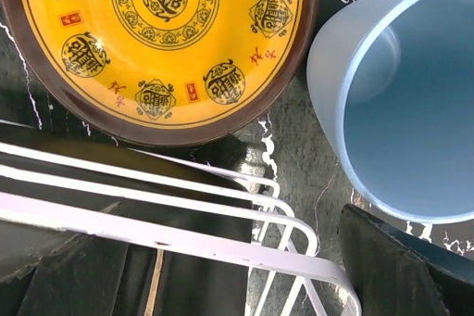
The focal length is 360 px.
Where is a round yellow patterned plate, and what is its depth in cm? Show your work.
Position in the image: (167, 39)
Edge pixels: (17, 41), (307, 41)
Size in the image = 307 - 17 = 290 px
Physical size ≈ 14.9 cm
Depth = focal length × physical size / size in the image = 360 × 14.9 / 290 = 18.5 cm
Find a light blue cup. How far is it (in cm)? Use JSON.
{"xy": [417, 69], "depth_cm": 18.4}
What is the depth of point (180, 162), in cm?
21.3
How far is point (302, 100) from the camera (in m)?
0.212
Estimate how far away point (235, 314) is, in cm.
17.0
